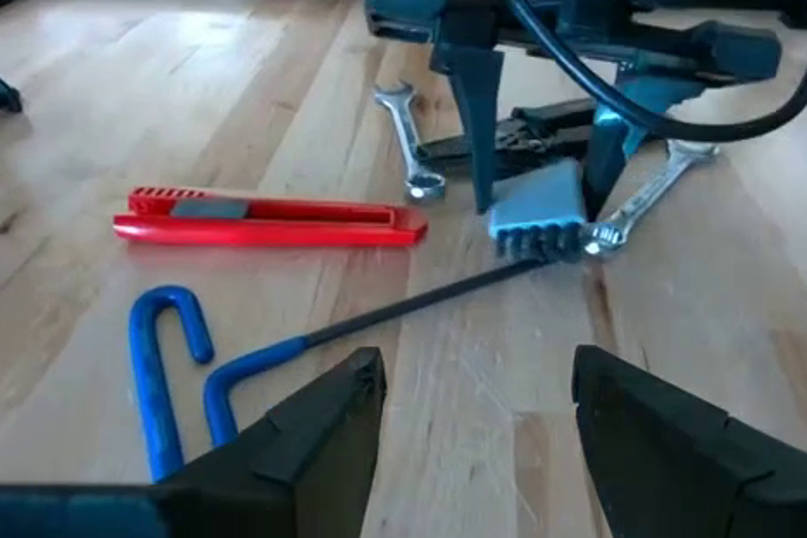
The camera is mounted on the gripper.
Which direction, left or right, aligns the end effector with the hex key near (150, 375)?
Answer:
Easy: left.
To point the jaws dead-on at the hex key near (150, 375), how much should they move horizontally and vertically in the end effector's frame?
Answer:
Shift 11.6 centimeters left and 5.0 centimeters down.
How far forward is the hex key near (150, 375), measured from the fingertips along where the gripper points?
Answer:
The hex key near (150, 375) is 8.5 centimeters ahead.
